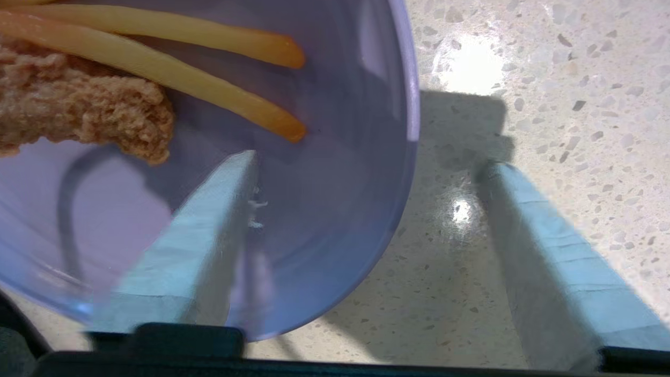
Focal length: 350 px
please estimate depth for the spot at (x=228, y=131)
=> 12.1 cm
please estimate depth for the spot at (x=243, y=184)
=> 10.8 cm
please estimate depth for the spot at (x=301, y=282)
=> 13.8 cm
please estimate depth for the spot at (x=616, y=19)
=> 9.5 cm
please estimate depth for the spot at (x=242, y=131)
=> 12.1 cm
